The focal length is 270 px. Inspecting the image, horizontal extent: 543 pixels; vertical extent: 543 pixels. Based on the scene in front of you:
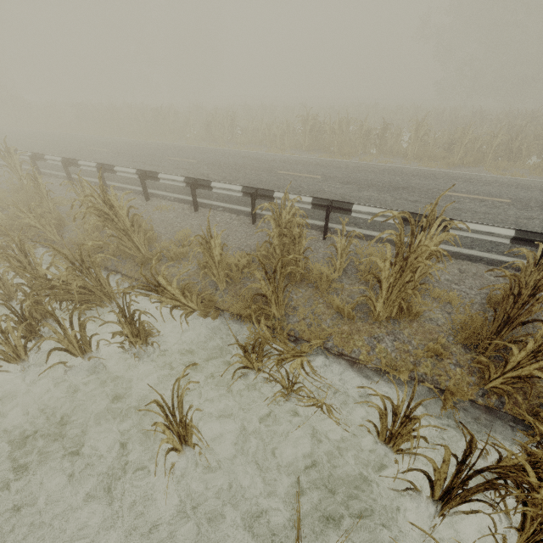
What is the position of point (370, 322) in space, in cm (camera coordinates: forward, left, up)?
(442, -161, -84)

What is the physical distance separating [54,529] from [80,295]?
318 cm

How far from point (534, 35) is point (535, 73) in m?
3.43

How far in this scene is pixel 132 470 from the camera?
11.2ft

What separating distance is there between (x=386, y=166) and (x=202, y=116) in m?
21.2

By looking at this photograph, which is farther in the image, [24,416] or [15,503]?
[24,416]

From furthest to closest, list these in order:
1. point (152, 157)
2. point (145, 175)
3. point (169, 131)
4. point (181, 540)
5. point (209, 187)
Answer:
point (169, 131)
point (152, 157)
point (145, 175)
point (209, 187)
point (181, 540)

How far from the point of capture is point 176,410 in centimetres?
405

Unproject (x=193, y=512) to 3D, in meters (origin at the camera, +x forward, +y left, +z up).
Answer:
(3.08, 0.88, -2.73)

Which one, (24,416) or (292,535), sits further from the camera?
(24,416)

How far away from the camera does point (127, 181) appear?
1025 centimetres

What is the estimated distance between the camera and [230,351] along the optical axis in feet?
15.3

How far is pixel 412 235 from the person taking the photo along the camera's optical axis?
3.66 meters

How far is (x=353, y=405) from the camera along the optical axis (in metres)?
3.93

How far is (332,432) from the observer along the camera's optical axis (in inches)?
149

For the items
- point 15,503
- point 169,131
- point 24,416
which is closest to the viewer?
point 15,503

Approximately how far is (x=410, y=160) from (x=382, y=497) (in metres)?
14.2

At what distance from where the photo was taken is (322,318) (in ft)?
14.9

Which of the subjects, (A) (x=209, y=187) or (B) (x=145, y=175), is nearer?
(A) (x=209, y=187)

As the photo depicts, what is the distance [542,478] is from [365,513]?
179cm

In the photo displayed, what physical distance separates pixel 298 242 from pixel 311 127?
41.8 ft
